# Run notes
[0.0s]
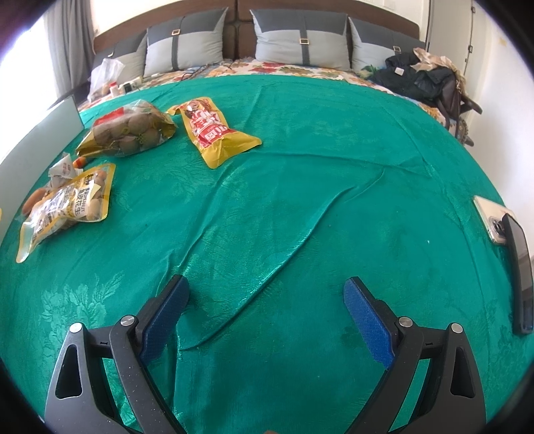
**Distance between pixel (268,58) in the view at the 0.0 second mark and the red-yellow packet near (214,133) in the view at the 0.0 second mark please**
From pixel (268,58) in the view at the 0.0 second mark to the red-yellow packet near (214,133) in the view at the 0.0 second mark it is 1091 mm.

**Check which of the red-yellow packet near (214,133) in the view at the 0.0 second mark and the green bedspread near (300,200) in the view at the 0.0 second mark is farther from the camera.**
Of the red-yellow packet near (214,133) in the view at the 0.0 second mark and the green bedspread near (300,200) in the view at the 0.0 second mark, the one sitting further away is the red-yellow packet.

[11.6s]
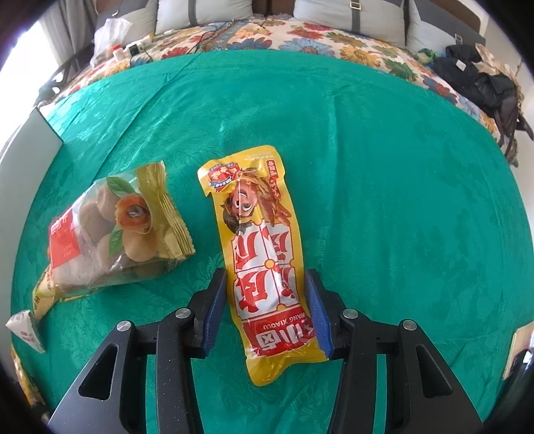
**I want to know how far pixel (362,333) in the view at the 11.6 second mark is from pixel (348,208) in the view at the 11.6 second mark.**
Pixel (362,333) in the view at the 11.6 second mark and pixel (348,208) in the view at the 11.6 second mark sit about 92 mm from each other.

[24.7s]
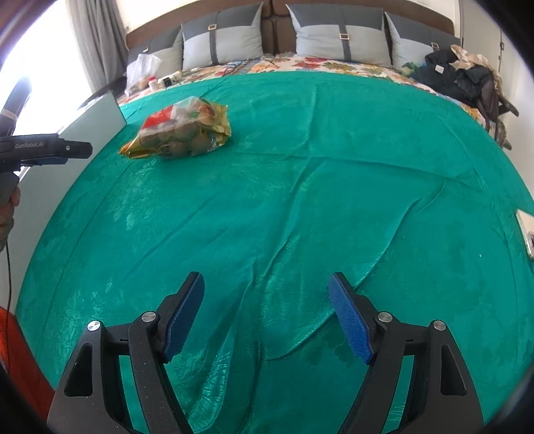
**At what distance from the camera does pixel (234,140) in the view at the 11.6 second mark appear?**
The z-distance from the camera to pixel (234,140) in the view at the 11.6 second mark is 163 mm.

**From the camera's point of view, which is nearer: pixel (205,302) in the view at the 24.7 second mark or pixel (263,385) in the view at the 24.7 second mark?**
In the comparison between pixel (205,302) in the view at the 24.7 second mark and pixel (263,385) in the view at the 24.7 second mark, the closer to the camera is pixel (263,385) in the view at the 24.7 second mark.

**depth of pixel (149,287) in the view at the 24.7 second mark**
The range from the camera to pixel (149,287) in the view at the 24.7 second mark is 130 mm.

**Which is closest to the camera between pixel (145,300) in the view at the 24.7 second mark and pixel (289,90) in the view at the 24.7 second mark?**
In the comparison between pixel (145,300) in the view at the 24.7 second mark and pixel (289,90) in the view at the 24.7 second mark, the closer to the camera is pixel (145,300) in the view at the 24.7 second mark.

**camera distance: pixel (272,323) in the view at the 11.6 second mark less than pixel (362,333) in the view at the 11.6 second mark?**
no

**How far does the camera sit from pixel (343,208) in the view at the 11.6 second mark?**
The z-distance from the camera to pixel (343,208) in the view at the 11.6 second mark is 135 mm.

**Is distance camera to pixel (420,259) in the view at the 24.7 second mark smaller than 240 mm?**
yes

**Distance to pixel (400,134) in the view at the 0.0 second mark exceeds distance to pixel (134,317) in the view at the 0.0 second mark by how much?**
The extra depth of pixel (400,134) in the view at the 0.0 second mark over pixel (134,317) in the view at the 0.0 second mark is 174 mm.

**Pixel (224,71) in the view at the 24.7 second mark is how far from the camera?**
The camera is separated from pixel (224,71) in the view at the 24.7 second mark by 795 mm.

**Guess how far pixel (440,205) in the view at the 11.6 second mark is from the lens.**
Pixel (440,205) in the view at the 11.6 second mark sits 133 mm from the camera.

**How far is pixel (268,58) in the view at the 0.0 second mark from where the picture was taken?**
The distance from the camera to pixel (268,58) in the view at the 0.0 second mark is 894 mm.

